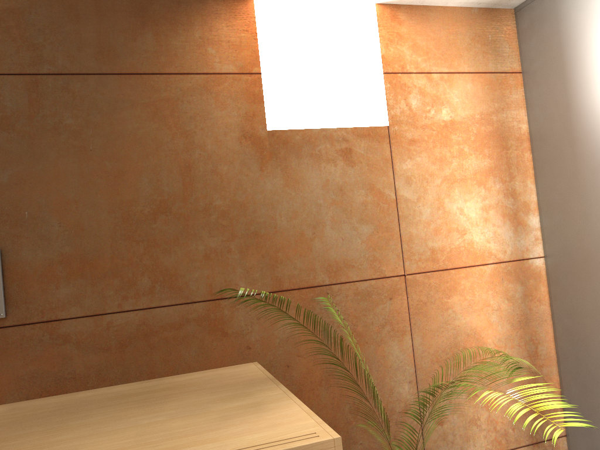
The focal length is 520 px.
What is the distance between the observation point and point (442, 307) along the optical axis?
250 centimetres

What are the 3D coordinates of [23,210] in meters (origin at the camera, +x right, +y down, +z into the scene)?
(-1.07, -0.06, 2.01)

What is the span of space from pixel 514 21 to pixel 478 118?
590 millimetres

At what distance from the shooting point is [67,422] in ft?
5.34

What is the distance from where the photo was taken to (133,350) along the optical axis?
2.09m

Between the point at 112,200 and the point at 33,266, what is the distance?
1.28ft

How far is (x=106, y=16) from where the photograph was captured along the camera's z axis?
2.14 meters

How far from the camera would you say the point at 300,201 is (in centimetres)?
233

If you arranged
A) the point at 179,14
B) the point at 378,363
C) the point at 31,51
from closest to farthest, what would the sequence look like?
the point at 31,51
the point at 179,14
the point at 378,363

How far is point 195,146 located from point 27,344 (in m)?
1.02

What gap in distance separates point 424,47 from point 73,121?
1.67 meters

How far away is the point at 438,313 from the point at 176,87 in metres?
1.59

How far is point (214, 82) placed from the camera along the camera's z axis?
88.9 inches

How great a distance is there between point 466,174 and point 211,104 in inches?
50.7

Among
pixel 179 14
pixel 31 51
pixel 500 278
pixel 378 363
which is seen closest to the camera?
pixel 31 51

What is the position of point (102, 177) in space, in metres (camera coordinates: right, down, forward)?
(-0.80, -0.19, 2.10)

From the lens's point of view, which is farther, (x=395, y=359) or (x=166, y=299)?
(x=395, y=359)

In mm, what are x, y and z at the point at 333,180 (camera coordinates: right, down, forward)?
(155, -203, 2384)

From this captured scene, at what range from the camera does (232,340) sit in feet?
7.23

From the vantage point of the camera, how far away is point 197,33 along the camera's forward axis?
2.25 metres

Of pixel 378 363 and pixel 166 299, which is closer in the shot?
pixel 166 299

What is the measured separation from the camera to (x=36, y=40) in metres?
2.06

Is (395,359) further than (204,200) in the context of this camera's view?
Yes
